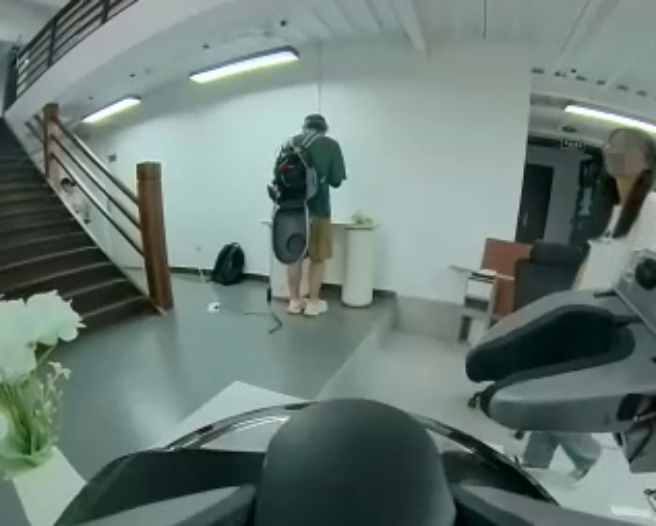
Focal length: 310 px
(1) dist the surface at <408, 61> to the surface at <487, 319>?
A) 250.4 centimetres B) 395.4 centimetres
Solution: A) 250.4 centimetres
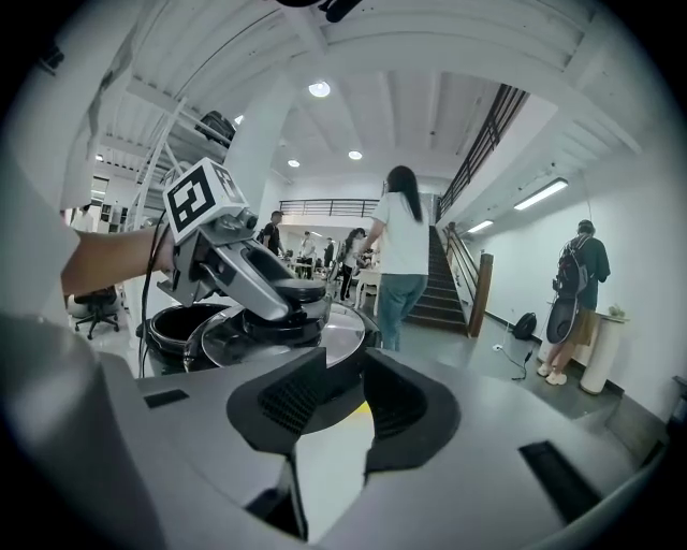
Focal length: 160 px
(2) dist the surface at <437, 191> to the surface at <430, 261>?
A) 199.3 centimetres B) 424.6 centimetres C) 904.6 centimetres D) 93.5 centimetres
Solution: B) 424.6 centimetres
